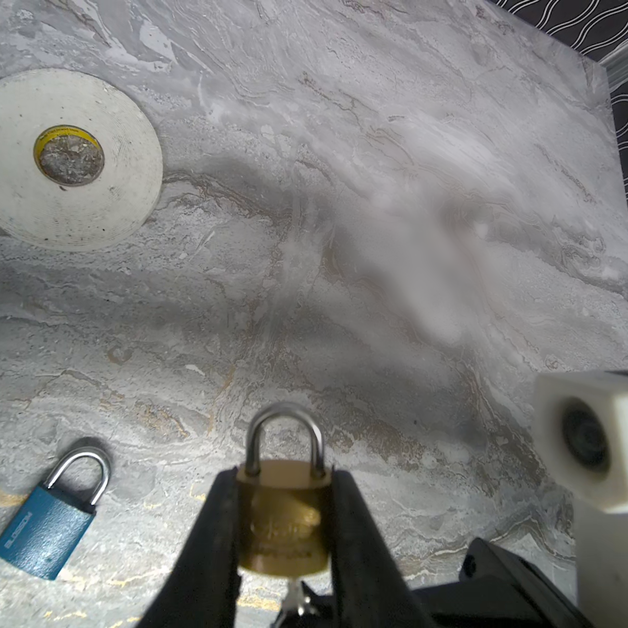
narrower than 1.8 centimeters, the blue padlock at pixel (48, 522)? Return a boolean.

false

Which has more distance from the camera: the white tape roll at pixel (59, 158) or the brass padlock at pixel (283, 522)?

the white tape roll

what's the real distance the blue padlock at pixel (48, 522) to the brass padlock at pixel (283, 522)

about 19.3 centimeters

